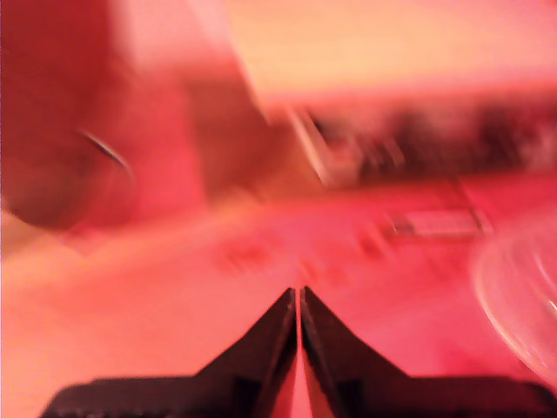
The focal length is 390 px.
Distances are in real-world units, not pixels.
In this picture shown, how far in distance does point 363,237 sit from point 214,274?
0.176 meters

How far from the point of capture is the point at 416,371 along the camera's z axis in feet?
1.114

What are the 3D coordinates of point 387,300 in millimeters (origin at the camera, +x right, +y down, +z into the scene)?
(99, 83, 395)

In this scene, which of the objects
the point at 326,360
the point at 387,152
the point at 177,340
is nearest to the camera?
the point at 326,360

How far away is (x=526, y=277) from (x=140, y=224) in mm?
422

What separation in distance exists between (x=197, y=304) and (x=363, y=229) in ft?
0.688

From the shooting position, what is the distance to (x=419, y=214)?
19.29 inches

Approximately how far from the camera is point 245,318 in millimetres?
371

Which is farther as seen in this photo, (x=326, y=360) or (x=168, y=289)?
(x=168, y=289)

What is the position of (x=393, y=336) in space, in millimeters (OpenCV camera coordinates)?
(97, 110, 364)

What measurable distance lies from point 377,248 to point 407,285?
0.056m

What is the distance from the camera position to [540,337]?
36.1 centimetres

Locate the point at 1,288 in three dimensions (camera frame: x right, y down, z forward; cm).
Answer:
(-27.7, 6.9, 38.1)

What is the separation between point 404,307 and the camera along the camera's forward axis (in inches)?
15.30

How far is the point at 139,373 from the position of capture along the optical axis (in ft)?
1.073

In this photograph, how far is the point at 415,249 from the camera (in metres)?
0.449

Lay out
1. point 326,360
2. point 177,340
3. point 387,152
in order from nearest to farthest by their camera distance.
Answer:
point 326,360 < point 177,340 < point 387,152

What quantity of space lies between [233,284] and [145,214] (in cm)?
15.0

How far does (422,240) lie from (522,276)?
105 millimetres

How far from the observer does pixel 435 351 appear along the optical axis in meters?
0.355

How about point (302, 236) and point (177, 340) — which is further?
point (302, 236)

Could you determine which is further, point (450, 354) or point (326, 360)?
point (450, 354)

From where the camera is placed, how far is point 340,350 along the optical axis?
0.088m
